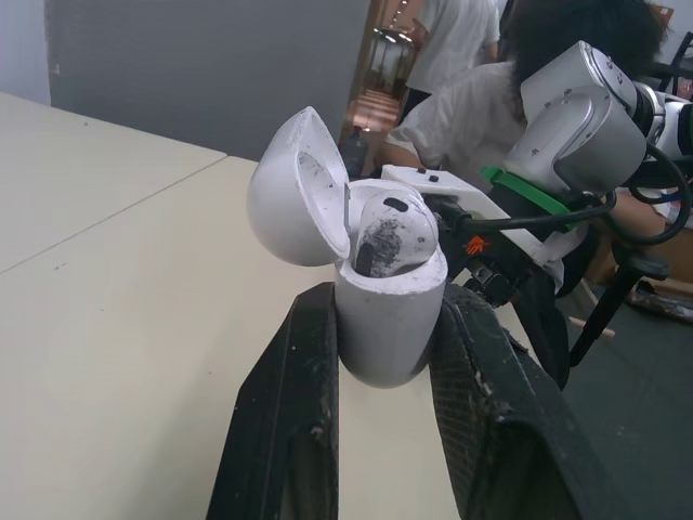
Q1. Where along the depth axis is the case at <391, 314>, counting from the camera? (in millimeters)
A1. It's about 73 millimeters away.

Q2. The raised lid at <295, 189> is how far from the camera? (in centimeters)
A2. 6.7 centimeters.

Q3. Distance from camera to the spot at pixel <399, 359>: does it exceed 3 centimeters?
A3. Yes.

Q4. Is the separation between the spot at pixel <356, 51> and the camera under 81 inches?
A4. Yes.

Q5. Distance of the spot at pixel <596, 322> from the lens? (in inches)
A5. 35.4 inches from the camera.

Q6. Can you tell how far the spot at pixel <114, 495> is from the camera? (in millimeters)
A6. The depth is 174 millimeters.

